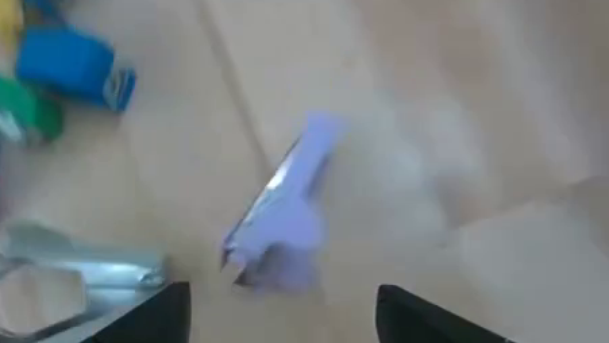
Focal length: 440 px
Question: For a person standing where the camera is and facing the same way, which hand, right or left, is nearer to the silver stapler remover @ column 115, row 270?
Answer: left

Question: Would a rightward swipe starting at the silver stapler remover @ column 115, row 270, as seen by the camera, head toward the lavender stapler remover @ column 281, row 223?
Answer: yes

